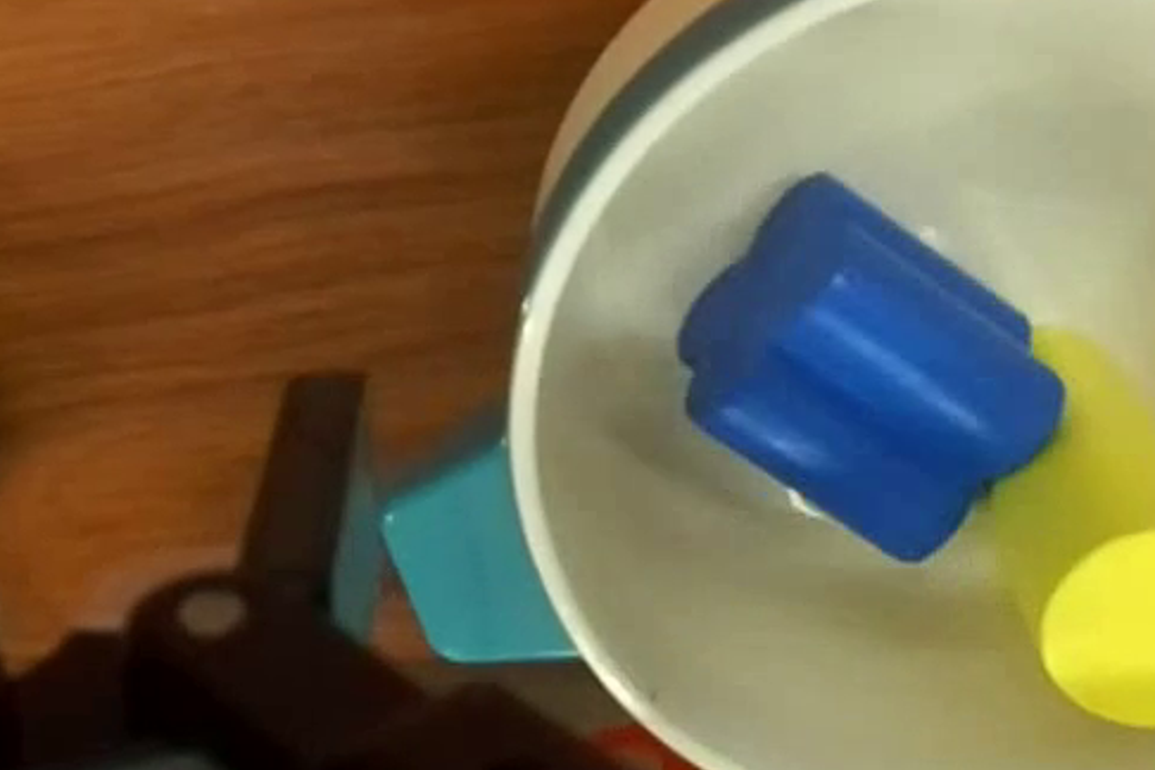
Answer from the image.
If the camera had to dodge the blue block at (873, 383), which way should it dodge, left or right?
Answer: left
After rotating the picture a whole turn, is the yellow cylinder at (1146, 597) on the right or left of the blue block at (873, 383)?
Answer: right
With y measured upward from the image's bottom edge, which of the blue block at (873, 383) or the yellow cylinder at (1146, 597) comes first when sorting by y descending?
Answer: the blue block
